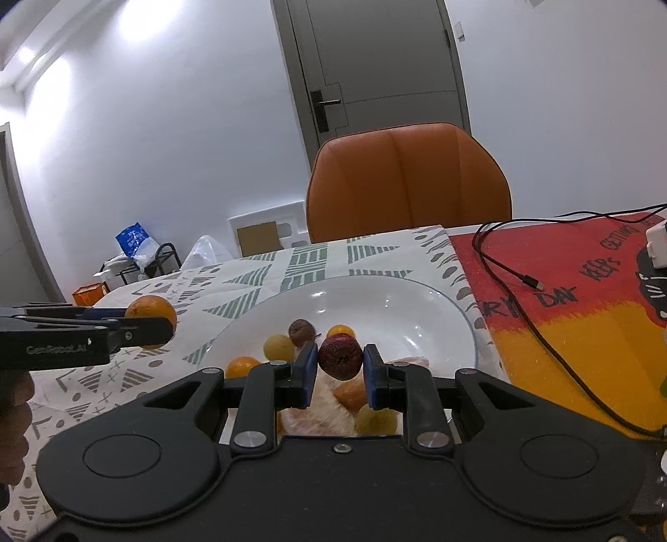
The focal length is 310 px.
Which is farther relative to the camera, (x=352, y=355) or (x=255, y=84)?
(x=255, y=84)

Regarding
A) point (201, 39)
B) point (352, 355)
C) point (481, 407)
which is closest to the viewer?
point (481, 407)

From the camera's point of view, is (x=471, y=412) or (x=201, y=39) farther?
(x=201, y=39)

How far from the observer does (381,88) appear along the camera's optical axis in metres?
1.362

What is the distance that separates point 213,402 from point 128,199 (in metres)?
2.183

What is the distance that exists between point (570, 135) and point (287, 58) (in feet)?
4.436

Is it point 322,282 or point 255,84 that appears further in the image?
point 255,84

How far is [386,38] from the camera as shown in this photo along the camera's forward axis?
1232 mm

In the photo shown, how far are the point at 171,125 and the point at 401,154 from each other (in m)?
1.488

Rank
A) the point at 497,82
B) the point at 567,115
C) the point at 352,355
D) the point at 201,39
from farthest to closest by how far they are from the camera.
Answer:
the point at 201,39 → the point at 497,82 → the point at 567,115 → the point at 352,355

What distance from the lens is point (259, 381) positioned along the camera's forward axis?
8.2 centimetres

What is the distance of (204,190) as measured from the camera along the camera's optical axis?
1.646 metres

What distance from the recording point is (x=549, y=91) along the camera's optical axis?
657 millimetres

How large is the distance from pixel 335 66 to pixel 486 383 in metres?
1.650

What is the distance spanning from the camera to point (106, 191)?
1.643m

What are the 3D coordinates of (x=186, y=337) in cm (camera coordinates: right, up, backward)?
(-17.5, -7.0, -31.5)

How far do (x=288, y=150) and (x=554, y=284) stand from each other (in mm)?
1513

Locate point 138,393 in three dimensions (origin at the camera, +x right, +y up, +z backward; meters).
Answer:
(-0.207, -0.119, -0.249)

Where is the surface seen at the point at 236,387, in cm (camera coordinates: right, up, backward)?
(-3.2, -3.4, -8.6)

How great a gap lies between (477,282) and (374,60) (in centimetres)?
146.6

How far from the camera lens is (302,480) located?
0.150ft

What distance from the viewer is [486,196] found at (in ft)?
2.084

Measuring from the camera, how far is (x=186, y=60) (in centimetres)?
128.1
